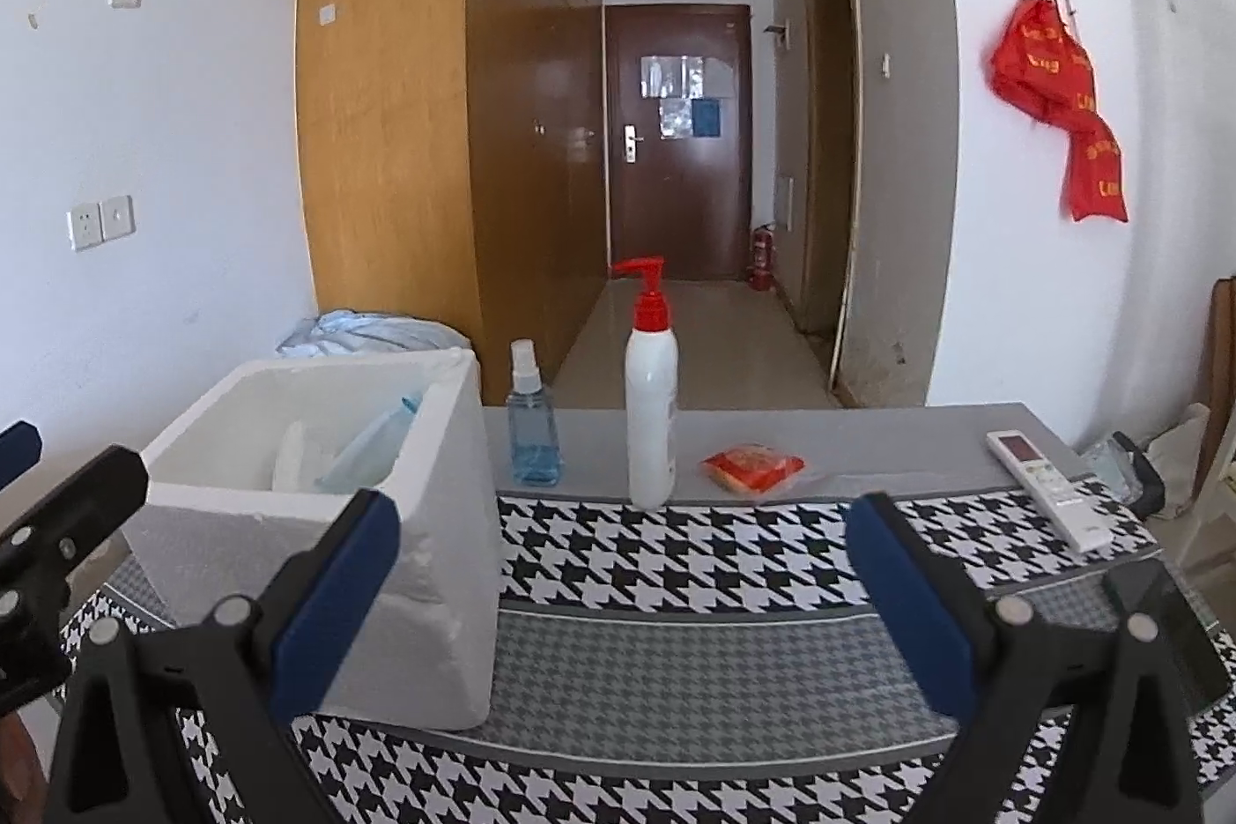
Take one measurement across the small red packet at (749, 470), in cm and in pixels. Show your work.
Real size ≈ 8.4 cm
Edge pixels: (705, 470), (802, 470)
Apparent size = 802 - 705 = 97 px
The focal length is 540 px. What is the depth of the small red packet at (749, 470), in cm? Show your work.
Distance = focal length * real size / apparent size = 540 * 8.4 / 97 = 46.8 cm
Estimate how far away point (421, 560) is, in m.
0.189
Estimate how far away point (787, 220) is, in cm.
324.3
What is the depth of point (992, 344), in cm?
124.1
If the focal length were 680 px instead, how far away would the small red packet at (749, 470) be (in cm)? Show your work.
Distance = focal length * real size / apparent size = 680 * 8.4 / 97 = 58.9 cm
